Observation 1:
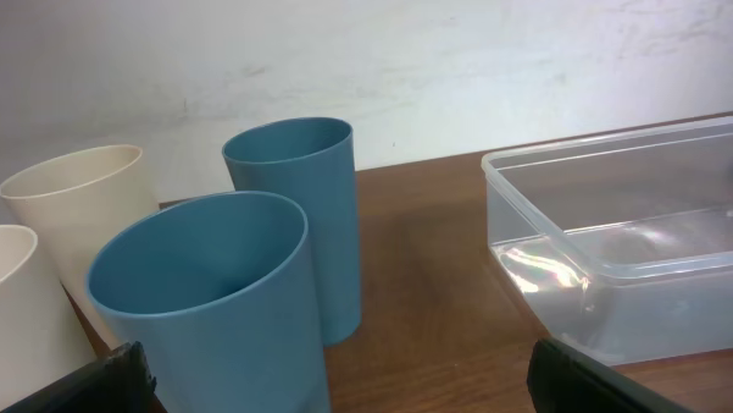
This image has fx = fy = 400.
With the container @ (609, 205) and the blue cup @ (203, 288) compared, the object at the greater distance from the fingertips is the container.
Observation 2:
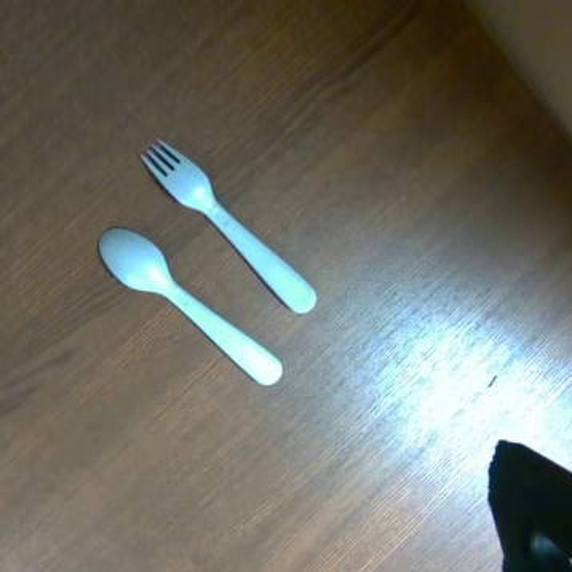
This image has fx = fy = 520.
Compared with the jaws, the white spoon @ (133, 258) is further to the left in the image.
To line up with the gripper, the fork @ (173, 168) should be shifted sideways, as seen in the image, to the right.
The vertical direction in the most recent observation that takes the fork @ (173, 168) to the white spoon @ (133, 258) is down.
